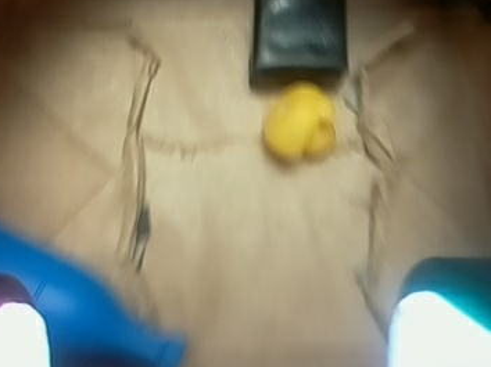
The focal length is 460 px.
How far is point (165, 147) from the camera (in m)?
0.214
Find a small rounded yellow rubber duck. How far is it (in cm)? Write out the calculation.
Location: (300, 122)
Opposite edges: (299, 82), (299, 159)
Size in pixels = 159 - 82 = 77 px
Physical size ~ 3.4 cm
Distance from the camera = focal length * physical size / size in pixels = 460 * 3.4 / 77 = 20.3 cm
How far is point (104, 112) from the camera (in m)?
0.218
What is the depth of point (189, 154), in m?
0.213
